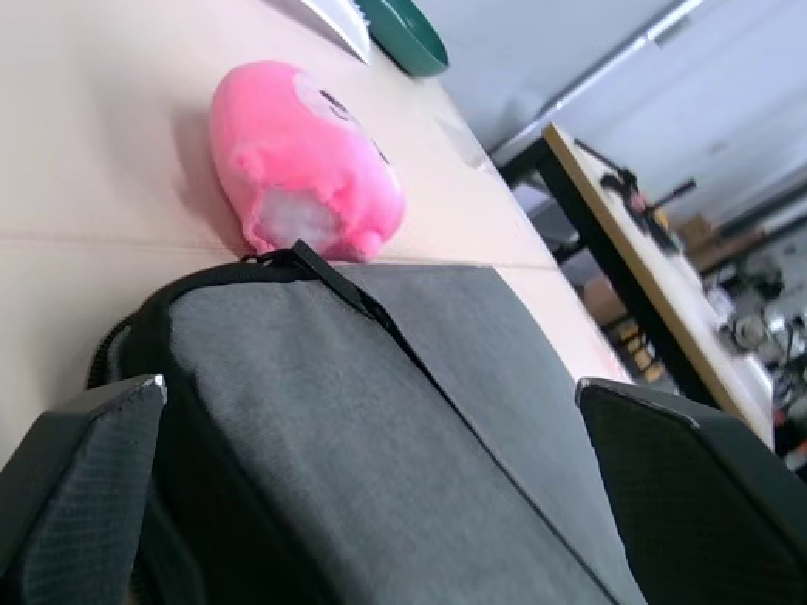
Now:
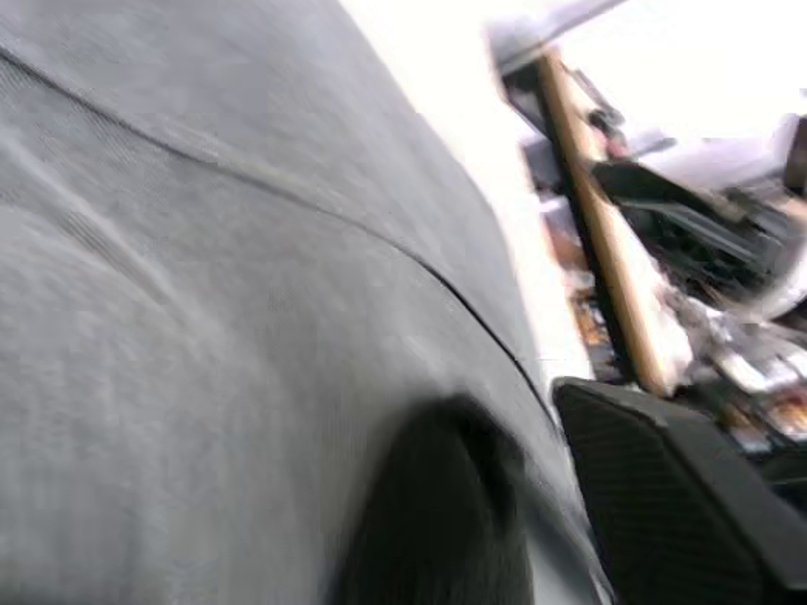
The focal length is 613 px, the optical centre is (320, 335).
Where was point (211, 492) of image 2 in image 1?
out of view
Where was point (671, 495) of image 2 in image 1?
on the gripper
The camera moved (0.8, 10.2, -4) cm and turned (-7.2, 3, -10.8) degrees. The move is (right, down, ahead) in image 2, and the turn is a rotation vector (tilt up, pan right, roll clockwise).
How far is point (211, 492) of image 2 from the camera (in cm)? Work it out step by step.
Same point in image 1: out of view, so can't triangulate
Depth by eye ≈ 11.2 cm
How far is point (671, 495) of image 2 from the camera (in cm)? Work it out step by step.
Same point in image 1: it moves with the camera, so can't triangulate
Depth by eye ≈ 7.2 cm
